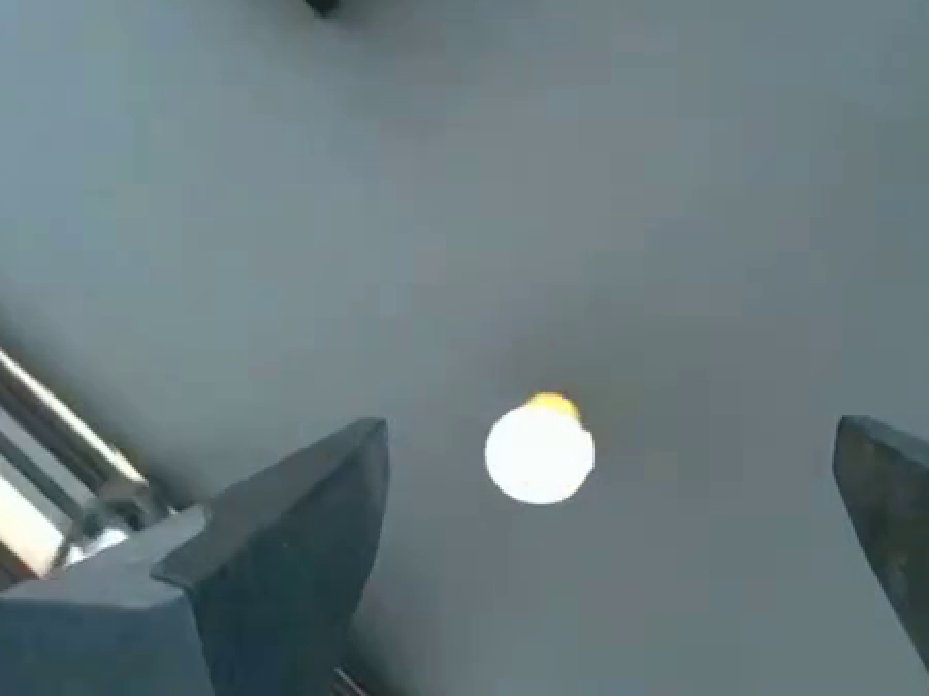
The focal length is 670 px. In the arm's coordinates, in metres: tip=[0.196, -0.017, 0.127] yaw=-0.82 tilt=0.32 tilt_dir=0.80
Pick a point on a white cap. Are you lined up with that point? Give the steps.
White cap: pixel (541, 455)
Where the gripper would land: (584, 369)
Error right in the image ≈ -0.014 m
Error up in the image ≈ -0.018 m
Image right, in the arm's axes = (cos(yaw), sin(yaw)) = (cos(-0.82), sin(-0.82)) = (0.682, -0.731)
Image up, in the arm's axes = (-sin(yaw), cos(yaw)) = (0.731, 0.682)
Move = error right × image right + error up × image up = -0.014 × (0.682, -0.731) + (-0.018) × (0.731, 0.682) = (-0.023, -0.002) m
Goal = tip + move = (0.196, -0.017) + (-0.023, -0.002) = (0.173, -0.019) m
Length of the move = √((-0.023)² + (-0.002)²) = 0.023 m
Lined up (within 0.02 m)? 0.023 ≥ 0.02, so no
